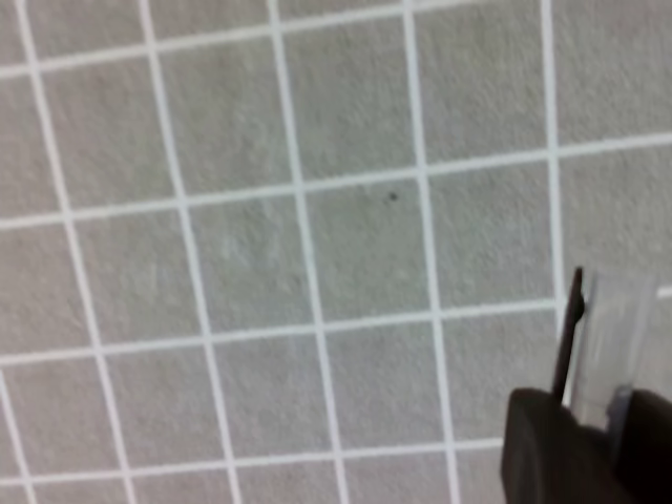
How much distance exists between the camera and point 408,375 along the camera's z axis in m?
0.22

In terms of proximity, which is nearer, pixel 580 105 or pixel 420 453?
pixel 580 105

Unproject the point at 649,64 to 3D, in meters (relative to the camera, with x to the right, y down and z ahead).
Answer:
(0.093, -0.059, 0.184)

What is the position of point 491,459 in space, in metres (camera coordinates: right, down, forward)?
(0.057, 0.065, 0.221)

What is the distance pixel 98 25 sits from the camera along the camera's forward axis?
19.6cm

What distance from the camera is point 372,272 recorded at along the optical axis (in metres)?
0.21

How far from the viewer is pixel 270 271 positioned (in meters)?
0.21

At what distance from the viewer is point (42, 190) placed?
0.21 m

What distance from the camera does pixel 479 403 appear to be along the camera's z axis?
21.7 centimetres

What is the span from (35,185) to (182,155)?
0.167 ft

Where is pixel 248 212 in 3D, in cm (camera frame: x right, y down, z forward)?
(-2.5, -1.9, 20.7)

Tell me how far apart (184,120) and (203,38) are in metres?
0.03

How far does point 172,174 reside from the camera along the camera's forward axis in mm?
206

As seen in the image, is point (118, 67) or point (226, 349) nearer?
point (118, 67)

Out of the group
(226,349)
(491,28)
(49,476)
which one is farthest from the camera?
(49,476)

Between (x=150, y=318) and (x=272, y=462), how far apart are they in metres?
0.07

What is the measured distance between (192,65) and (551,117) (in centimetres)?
10.9

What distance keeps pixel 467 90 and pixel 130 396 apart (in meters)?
0.15

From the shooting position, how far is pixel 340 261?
0.683 feet

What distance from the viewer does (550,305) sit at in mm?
205

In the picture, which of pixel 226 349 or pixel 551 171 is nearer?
pixel 551 171

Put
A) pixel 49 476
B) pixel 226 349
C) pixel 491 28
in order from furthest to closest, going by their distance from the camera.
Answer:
pixel 49 476 > pixel 226 349 > pixel 491 28
